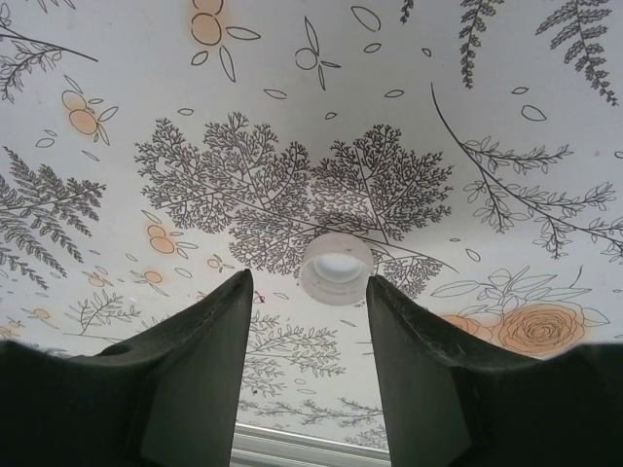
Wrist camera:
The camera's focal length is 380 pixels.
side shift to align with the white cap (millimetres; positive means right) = 12
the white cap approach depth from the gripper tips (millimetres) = 11
